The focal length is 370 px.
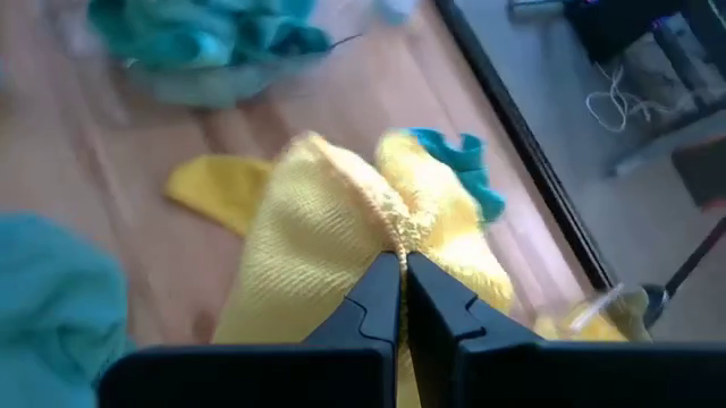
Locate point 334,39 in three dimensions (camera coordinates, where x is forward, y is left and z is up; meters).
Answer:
(0.476, 0.045, 0.215)

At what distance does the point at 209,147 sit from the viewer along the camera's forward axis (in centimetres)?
36.0

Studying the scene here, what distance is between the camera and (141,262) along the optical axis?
0.30 meters

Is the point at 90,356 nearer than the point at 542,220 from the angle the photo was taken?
Yes

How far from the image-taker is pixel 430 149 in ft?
1.28

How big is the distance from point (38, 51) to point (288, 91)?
0.734ft

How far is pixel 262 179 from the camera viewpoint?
13.79 inches

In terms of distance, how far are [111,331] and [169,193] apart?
0.389 ft

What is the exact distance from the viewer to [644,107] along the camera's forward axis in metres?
2.60

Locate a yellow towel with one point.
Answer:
(339, 227)

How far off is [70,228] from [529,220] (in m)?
0.52

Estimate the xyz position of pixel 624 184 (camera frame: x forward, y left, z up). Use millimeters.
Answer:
(2272, -1588, 130)

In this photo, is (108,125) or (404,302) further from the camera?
(108,125)

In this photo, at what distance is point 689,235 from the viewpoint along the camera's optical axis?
2.39 meters

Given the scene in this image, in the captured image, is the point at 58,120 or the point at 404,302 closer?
the point at 404,302

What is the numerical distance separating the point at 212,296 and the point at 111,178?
0.13m

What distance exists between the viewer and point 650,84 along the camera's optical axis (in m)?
2.65

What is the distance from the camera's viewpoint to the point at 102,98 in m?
0.33
